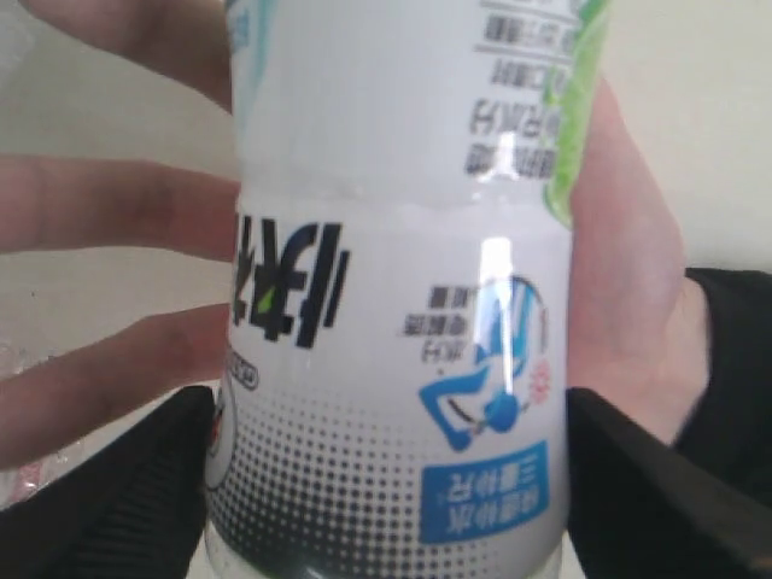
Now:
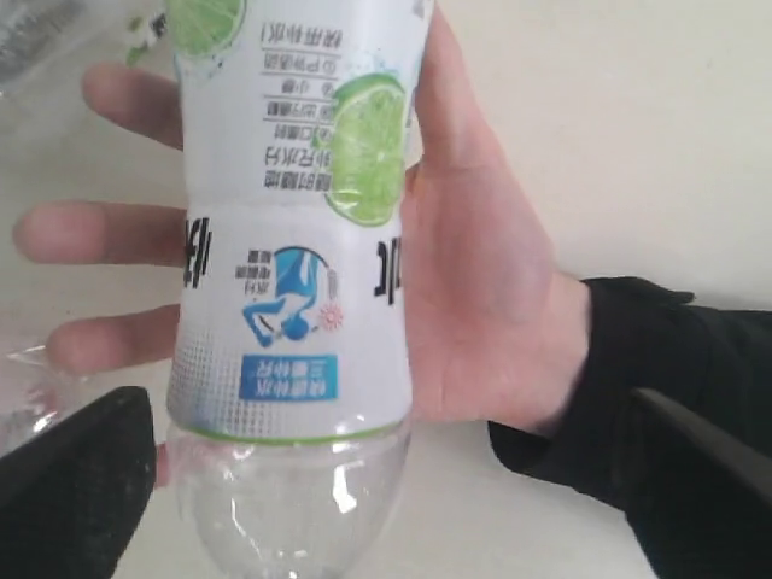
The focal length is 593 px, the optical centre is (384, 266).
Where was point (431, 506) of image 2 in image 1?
hidden
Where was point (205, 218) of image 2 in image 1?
moved
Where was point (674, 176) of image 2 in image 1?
[768, 126]
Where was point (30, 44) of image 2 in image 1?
out of view
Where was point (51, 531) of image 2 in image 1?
on the gripper
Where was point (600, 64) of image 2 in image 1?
out of view
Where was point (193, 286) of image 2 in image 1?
moved
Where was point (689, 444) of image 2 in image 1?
on the gripper
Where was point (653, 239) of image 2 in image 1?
[737, 202]
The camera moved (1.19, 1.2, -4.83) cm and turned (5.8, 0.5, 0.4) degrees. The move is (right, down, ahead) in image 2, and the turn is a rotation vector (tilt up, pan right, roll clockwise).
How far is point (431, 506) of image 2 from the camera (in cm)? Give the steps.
Match in image 1: hidden, so can't triangulate
Depth ≈ 29.8 cm
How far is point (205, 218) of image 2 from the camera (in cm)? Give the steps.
Match in image 1: it moved, so can't triangulate
Depth ≈ 11.4 cm
